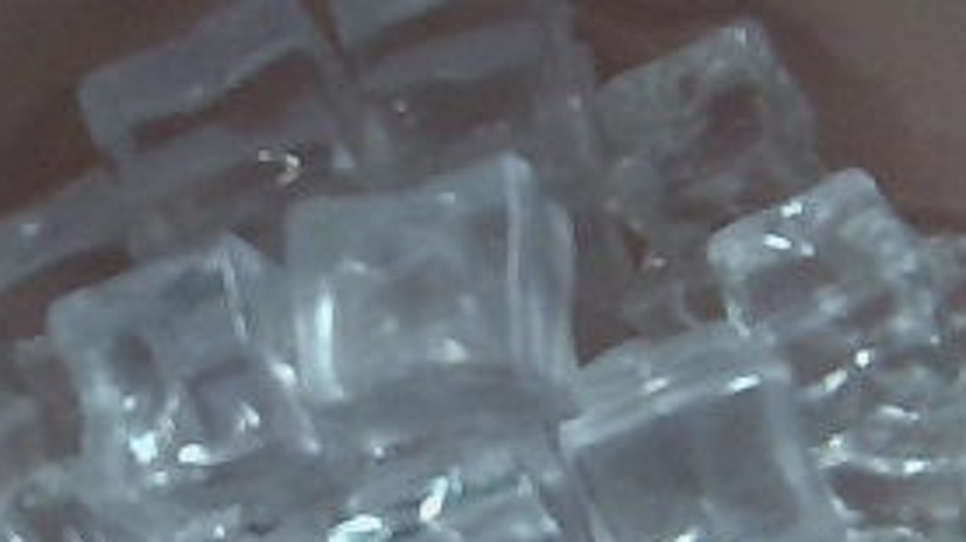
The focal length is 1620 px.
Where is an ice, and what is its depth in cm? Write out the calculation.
Location: (425, 288)
Edges: (297, 321), (567, 281)
Size in the image = sqrt((567 - 297)**2 + (321 - 281)**2) = 273 px
Actual size ~ 2.7 cm
Depth = focal length * actual size / size in the image = 1620 * 2.7 / 273 = 16.0 cm
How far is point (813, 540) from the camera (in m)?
0.166
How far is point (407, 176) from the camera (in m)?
0.158
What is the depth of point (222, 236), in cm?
15.7
